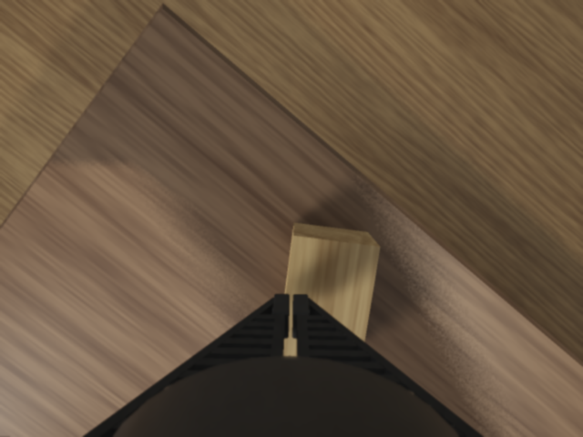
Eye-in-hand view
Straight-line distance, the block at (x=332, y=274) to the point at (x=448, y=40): 98.3 centimeters.
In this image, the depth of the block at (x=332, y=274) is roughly 15.8 centimeters.
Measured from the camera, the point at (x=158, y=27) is 17.2 centimeters away.
